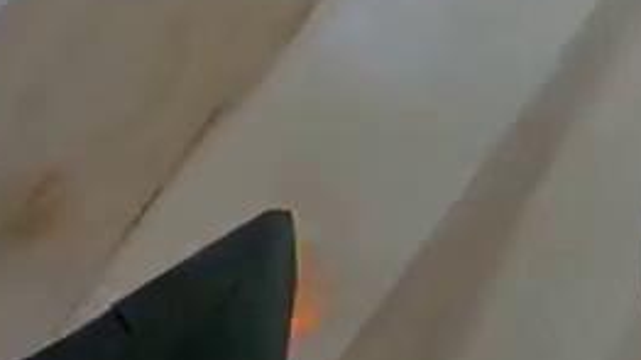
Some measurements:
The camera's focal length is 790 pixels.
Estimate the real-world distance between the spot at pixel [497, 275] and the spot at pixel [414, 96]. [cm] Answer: 4.2 centimetres
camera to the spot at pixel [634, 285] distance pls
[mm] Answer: 170 millimetres
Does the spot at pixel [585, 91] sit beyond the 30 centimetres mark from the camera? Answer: no
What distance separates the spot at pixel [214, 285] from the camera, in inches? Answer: 3.3 inches
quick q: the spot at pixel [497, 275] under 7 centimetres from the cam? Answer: no
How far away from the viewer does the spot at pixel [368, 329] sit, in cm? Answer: 16.6 centimetres
